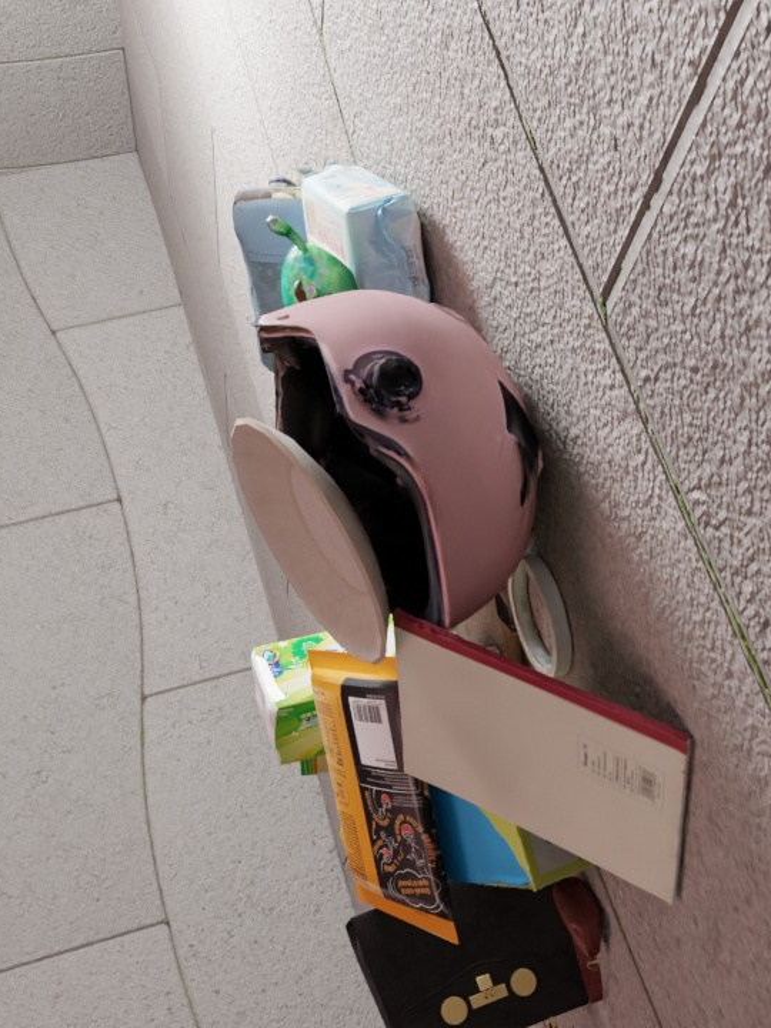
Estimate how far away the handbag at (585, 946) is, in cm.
104.1
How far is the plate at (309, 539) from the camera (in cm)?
88.6
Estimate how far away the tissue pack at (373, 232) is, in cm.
106.7
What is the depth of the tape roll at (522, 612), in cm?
95.1
